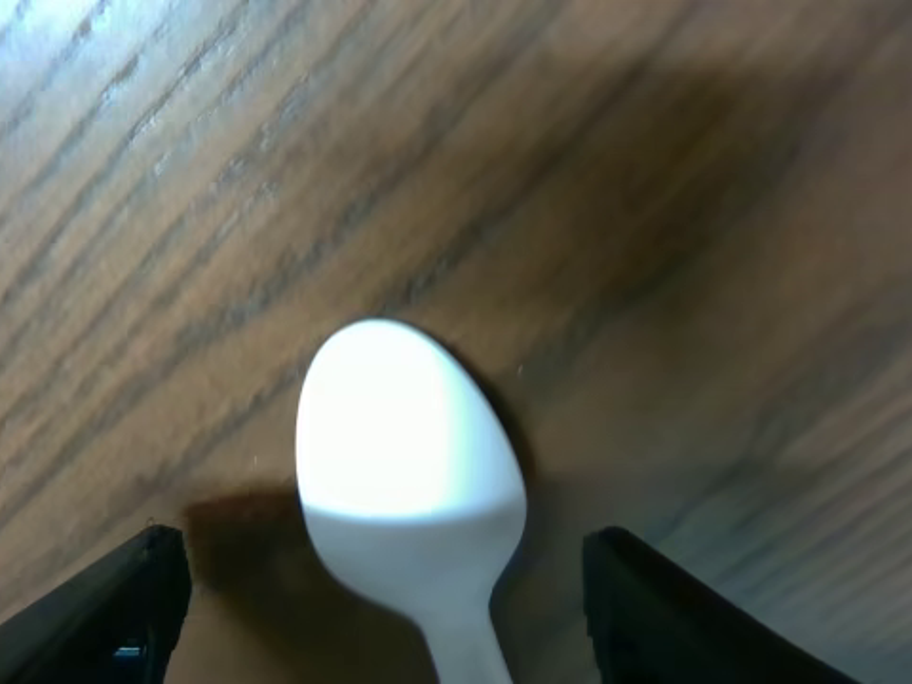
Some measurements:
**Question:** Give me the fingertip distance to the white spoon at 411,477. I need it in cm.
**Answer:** 1.5 cm

